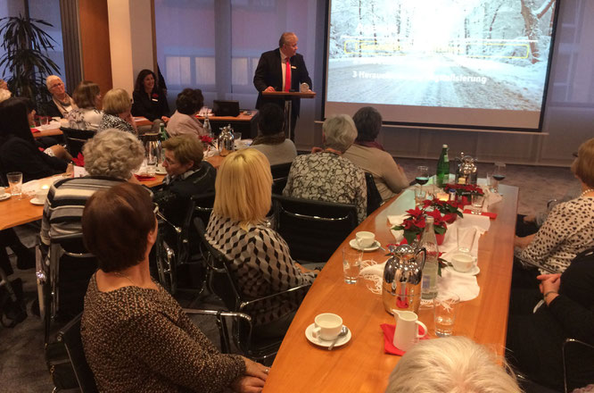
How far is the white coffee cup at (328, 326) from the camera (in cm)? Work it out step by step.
Endpoints: (314, 325), (343, 325)
Actual span ≈ 9.2 cm
Span in pixels = 343 − 314 = 29 px
Focal length ≈ 500 px
Distance from the camera = focal length × actual span / span in pixels = 500 × 9.2 / 29 = 158.6 cm
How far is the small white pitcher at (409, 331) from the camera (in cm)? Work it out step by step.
Endpoints: (404, 310), (404, 352)
Actual span ≈ 12.9 cm
Span in pixels = 352 − 310 = 42 px
Distance from the camera = focal length × actual span / span in pixels = 500 × 12.9 / 42 = 153.6 cm
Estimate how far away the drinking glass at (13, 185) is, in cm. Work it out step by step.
Endpoints: (14, 172), (14, 195)
Actual span ≈ 15.5 cm
Span in pixels = 195 − 172 = 23 px
Distance from the camera = focal length × actual span / span in pixels = 500 × 15.5 / 23 = 337.0 cm
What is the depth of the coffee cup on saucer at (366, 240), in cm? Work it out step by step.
Endpoints: (355, 239), (375, 239)
Actual span ≈ 9.3 cm
Span in pixels = 375 − 355 = 20 px
Distance from the camera = focal length × actual span / span in pixels = 500 × 9.3 / 20 = 232.5 cm
